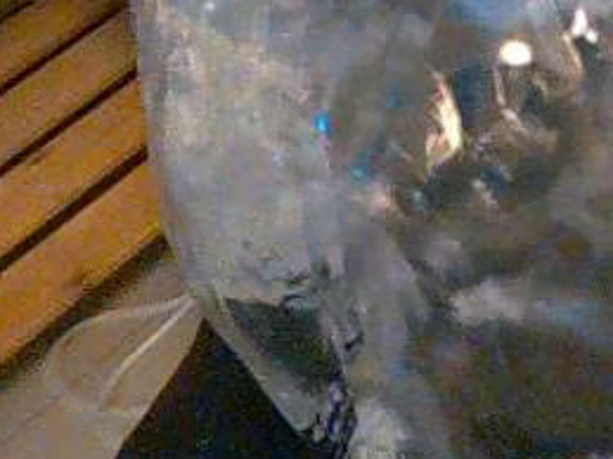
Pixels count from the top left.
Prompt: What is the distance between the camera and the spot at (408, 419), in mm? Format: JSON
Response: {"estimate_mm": 64}

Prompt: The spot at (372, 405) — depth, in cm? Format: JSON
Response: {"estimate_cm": 6.5}

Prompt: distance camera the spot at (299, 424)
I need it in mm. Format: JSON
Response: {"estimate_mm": 68}

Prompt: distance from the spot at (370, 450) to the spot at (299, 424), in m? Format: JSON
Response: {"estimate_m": 0.005}

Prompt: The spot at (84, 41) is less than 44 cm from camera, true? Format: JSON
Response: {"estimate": false}

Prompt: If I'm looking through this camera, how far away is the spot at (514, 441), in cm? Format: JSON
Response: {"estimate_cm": 6.2}

